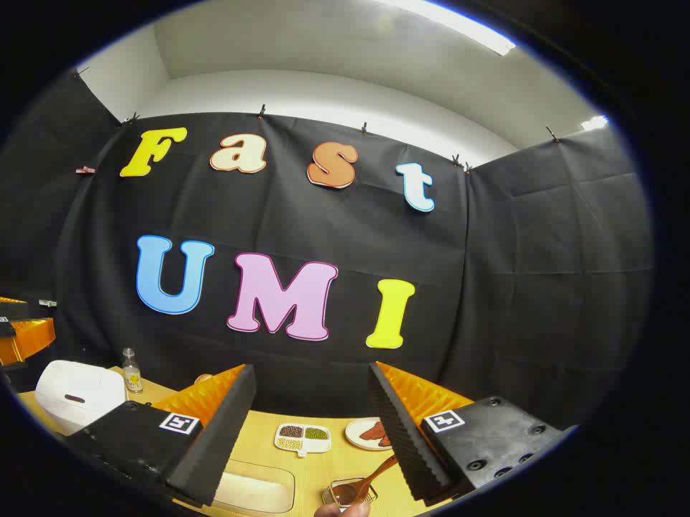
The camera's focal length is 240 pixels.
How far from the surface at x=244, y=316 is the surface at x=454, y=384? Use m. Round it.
0.94

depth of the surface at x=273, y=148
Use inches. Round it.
32

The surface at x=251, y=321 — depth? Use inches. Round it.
28

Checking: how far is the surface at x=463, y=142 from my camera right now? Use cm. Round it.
136

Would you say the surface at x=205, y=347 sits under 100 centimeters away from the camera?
yes

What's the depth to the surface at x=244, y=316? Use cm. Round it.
70

